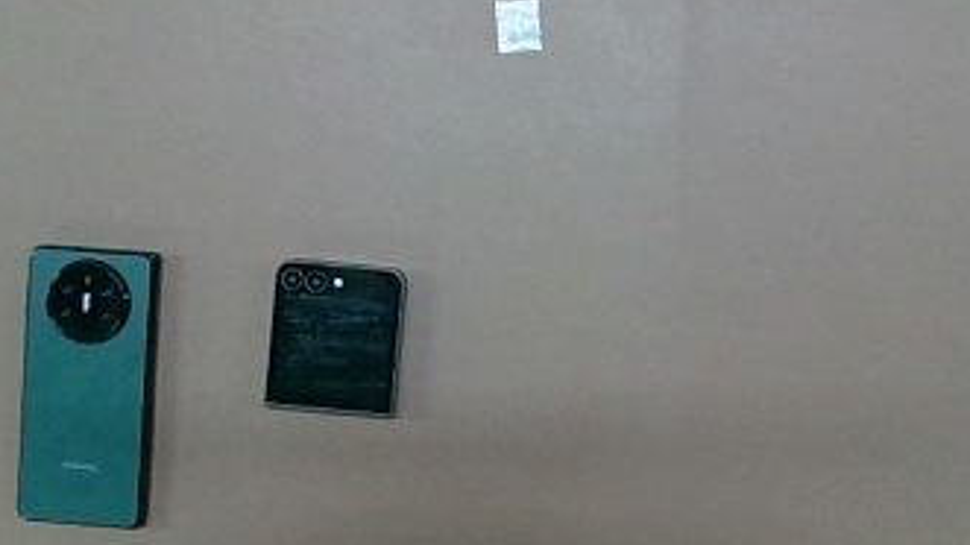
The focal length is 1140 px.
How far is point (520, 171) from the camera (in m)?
0.636
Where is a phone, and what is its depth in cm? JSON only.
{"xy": [338, 314], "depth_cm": 63.5}
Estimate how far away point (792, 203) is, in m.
0.637
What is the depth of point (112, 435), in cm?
63.3
